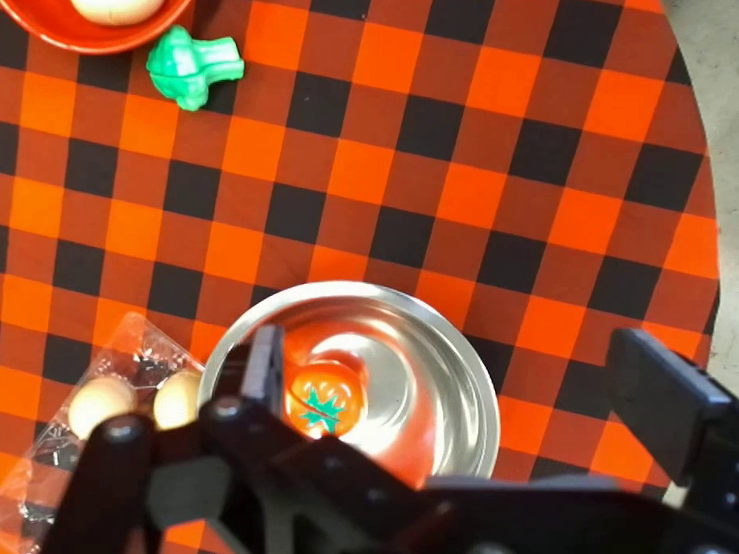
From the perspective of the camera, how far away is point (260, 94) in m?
0.421

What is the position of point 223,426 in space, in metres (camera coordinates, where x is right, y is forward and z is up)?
(-0.028, 0.109, -0.028)

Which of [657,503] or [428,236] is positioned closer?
[657,503]

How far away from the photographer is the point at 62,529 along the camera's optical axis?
0.083m

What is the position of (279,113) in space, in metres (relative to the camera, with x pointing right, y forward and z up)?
(-0.065, 0.422, 0.118)

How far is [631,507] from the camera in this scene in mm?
95

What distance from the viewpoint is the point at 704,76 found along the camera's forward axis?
3.569 feet

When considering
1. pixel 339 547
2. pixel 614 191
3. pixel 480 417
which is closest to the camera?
pixel 339 547

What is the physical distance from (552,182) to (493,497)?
35.3 centimetres

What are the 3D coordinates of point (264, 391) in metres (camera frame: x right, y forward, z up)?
(-0.022, 0.123, -0.024)

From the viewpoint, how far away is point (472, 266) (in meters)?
0.432

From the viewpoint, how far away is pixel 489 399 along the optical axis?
37.4cm

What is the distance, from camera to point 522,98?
0.409 m

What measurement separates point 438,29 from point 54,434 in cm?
43.2

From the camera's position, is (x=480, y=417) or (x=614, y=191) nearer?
(x=480, y=417)

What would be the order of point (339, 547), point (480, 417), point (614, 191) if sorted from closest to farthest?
1. point (339, 547)
2. point (480, 417)
3. point (614, 191)

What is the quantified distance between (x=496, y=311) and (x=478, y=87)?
15.8 cm

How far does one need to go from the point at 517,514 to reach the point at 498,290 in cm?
34.9

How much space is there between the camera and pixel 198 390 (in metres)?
0.420

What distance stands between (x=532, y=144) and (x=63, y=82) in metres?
0.345

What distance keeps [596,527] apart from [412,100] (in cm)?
36.2

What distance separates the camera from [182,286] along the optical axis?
45.3 centimetres

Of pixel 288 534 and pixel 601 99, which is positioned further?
pixel 601 99
